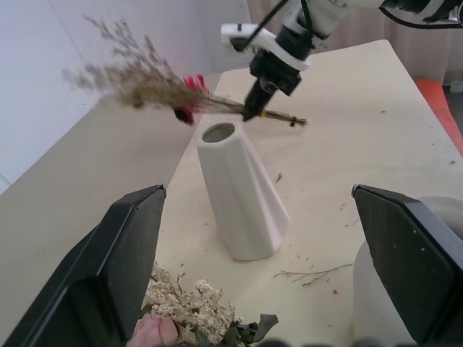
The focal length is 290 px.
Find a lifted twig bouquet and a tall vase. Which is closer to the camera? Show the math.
Lifted twig bouquet: at (143, 79), depth ≈ 34.7 cm
Tall vase: at (242, 194), depth ≈ 25.8 cm
Compare the depths: 25.8 < 34.7
Answer: tall vase
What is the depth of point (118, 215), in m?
0.074
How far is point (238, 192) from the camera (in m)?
0.256
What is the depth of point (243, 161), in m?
0.245
